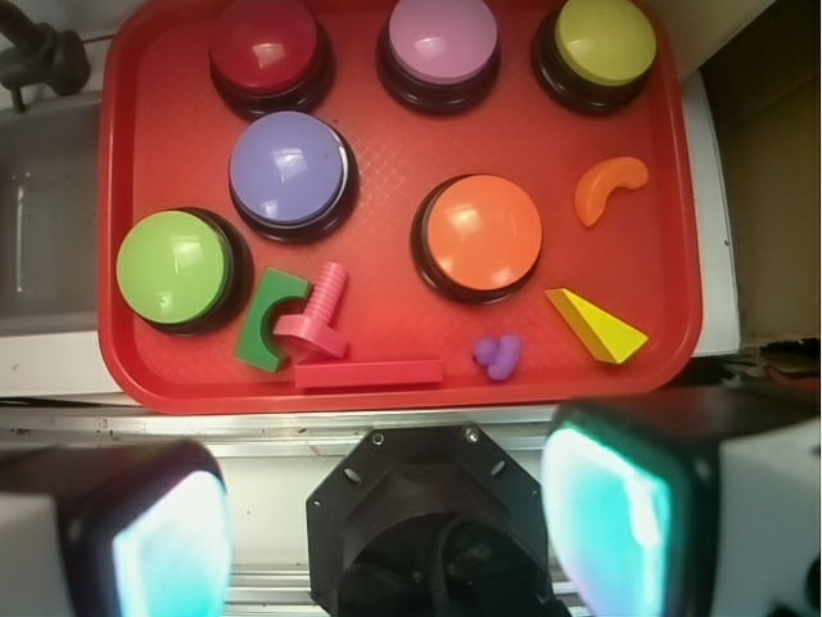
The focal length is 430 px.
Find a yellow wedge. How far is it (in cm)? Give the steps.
Location: (599, 324)
Opposite edges: (581, 341), (600, 309)
Size in pixels = √((600 - 581)² + (341 - 309)²) = 37 px
Actual size ≈ 2.5 cm
Distance from the camera = focal length × actual size / size in pixels = 430 × 2.5 / 37 = 29.1 cm
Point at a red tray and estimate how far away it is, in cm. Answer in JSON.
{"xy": [384, 207], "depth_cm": 30.3}
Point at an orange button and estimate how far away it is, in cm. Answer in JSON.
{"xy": [483, 237], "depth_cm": 27.1}
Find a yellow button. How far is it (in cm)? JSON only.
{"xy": [606, 43], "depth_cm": 27.2}
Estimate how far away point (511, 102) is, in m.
0.31
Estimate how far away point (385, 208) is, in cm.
30.3
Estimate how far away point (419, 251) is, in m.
0.29
